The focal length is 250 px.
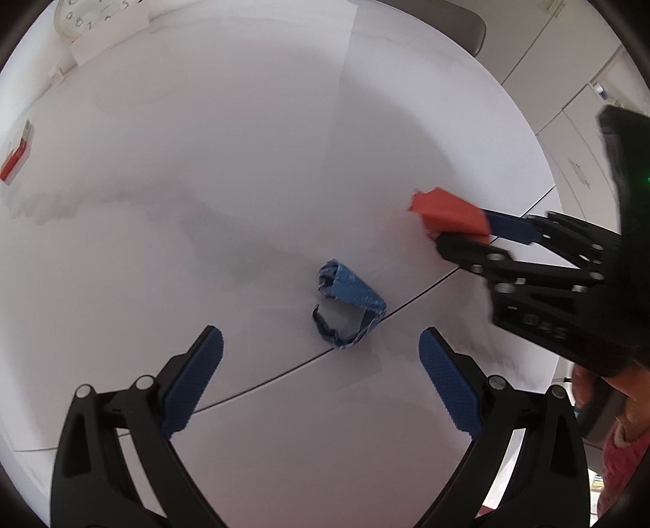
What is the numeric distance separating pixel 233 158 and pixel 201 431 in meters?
0.200

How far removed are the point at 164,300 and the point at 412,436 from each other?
0.647 ft

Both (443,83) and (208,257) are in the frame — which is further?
(443,83)

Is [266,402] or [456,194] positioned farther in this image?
[456,194]

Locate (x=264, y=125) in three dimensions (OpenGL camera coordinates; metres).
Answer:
(-0.049, 0.119, -0.187)

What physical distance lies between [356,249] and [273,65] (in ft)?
0.766

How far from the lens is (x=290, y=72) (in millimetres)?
213

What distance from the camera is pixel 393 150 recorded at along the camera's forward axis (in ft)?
0.651

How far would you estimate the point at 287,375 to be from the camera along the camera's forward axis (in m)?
0.143

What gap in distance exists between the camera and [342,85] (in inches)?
8.48

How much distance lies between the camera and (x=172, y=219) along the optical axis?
0.515 ft

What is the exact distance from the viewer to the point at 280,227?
0.166 metres

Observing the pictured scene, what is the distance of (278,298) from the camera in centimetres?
15.4

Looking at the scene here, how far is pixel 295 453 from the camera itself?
0.425 ft

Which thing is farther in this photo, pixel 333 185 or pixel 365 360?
pixel 333 185

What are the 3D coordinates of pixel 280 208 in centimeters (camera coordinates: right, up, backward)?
(-2.8, 3.9, -17.0)

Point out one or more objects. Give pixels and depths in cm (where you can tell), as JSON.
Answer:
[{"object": "crumpled blue wrapper", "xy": [355, 290], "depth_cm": 13.2}, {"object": "round clock", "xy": [95, 16]}, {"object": "white table", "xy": [243, 162], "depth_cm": 17.5}, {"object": "red wrapper", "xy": [449, 215], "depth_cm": 13.3}]

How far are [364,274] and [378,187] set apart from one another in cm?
7.0
